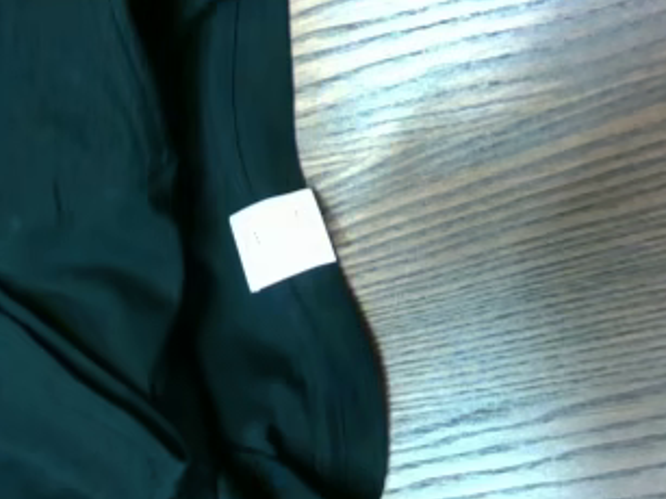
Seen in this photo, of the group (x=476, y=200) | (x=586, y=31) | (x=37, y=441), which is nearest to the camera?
(x=586, y=31)

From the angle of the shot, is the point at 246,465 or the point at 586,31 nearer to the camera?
the point at 586,31

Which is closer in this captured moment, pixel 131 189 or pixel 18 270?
pixel 131 189

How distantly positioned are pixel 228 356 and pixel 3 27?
12.9 centimetres

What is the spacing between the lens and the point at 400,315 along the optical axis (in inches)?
9.37

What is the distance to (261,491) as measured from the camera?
25.1 cm

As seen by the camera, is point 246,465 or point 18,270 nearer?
point 18,270

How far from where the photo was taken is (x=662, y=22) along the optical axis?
19.5cm

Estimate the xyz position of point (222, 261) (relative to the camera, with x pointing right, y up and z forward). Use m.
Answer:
(-0.038, -0.004, 0.238)

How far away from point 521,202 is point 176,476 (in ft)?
0.46

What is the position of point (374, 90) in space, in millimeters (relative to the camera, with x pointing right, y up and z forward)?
(12, 48, 218)

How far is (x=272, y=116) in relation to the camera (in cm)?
22.5

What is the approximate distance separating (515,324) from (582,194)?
46 mm

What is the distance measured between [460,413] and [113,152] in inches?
5.62

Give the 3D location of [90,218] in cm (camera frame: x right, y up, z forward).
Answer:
(-7.6, 1.0, 21.4)

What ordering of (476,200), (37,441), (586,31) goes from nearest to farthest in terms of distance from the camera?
(586,31) < (476,200) < (37,441)

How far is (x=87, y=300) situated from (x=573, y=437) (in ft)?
0.55

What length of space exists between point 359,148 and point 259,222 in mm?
40

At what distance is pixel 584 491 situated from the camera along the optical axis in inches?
9.46

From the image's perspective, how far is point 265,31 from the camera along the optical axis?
0.22m

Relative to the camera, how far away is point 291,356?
244 millimetres

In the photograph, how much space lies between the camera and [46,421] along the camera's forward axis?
240 millimetres

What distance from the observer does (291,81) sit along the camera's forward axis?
0.732 feet
